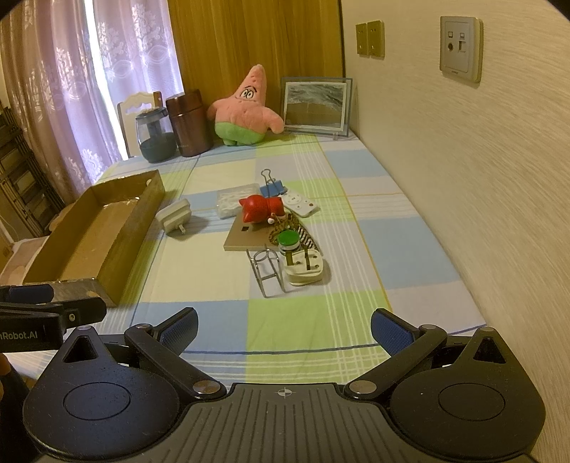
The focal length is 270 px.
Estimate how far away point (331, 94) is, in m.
0.648
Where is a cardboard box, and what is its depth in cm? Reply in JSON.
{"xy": [89, 253], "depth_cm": 43.9}
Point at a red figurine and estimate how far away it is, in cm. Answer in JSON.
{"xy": [260, 209], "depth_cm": 41.1}
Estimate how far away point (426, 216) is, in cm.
40.5
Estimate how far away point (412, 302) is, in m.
0.298
